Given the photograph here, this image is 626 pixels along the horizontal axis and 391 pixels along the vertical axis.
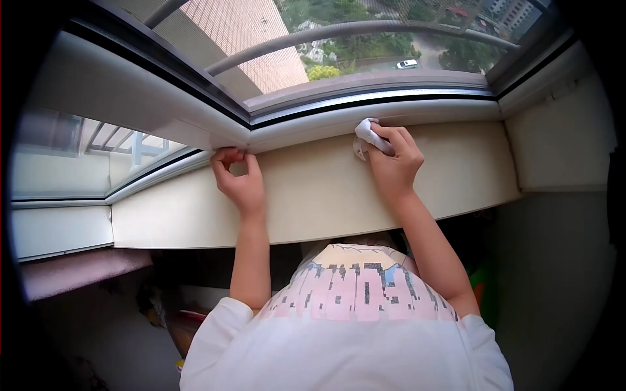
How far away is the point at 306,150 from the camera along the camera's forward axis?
1.233 ft

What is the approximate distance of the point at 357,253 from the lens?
29.9 cm

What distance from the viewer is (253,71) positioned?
2180 millimetres

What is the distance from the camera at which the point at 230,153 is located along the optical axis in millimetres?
298

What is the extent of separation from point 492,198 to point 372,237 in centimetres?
30.7

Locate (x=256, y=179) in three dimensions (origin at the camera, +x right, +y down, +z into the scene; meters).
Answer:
(-0.101, -0.029, 0.314)

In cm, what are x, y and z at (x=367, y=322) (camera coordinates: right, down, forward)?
(5.1, 13.0, 17.4)

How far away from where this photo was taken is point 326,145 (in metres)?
0.374

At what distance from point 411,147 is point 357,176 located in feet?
0.408

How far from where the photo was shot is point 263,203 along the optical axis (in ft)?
1.094

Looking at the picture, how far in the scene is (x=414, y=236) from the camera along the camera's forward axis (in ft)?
0.982

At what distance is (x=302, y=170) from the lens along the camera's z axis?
376 millimetres

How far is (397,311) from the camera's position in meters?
0.179

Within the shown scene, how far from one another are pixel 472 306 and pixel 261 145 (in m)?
0.443

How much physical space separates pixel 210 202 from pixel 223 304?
237 mm

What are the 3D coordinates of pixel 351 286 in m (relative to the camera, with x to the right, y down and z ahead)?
(0.040, 0.108, 0.226)

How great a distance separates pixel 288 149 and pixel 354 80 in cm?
18.1
